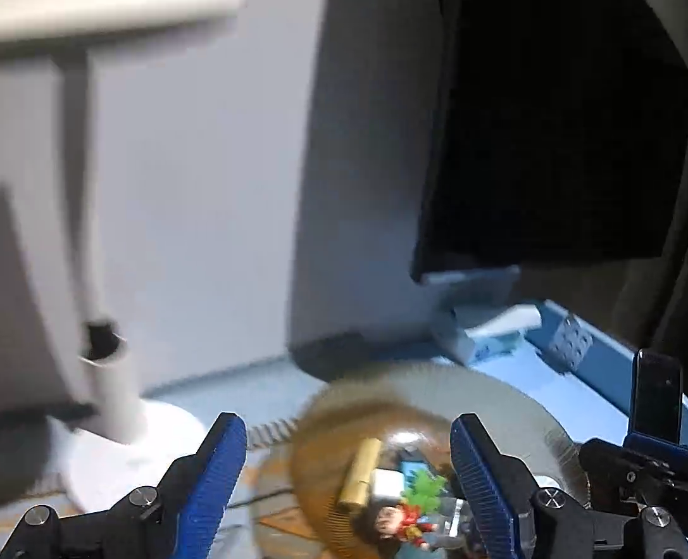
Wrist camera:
How far from the camera would you say point (556, 310) is?
About 56.8 cm

How far from the camera would you say the gold stick at (359, 476) is?
About 31.0 cm

How far from the camera would you say the white desk lamp at (108, 390) is?
About 28.5 cm

How far from the camera would you say point (257, 194) is?
About 37.4 cm

How far from the camera would you say point (351, 183) is?
About 42.4 cm

How far from the camera would you say point (144, 131) is?
About 29.2 cm

dist the gold stick at (359, 476) to the white desk lamp at (108, 390)?
About 23.5 cm

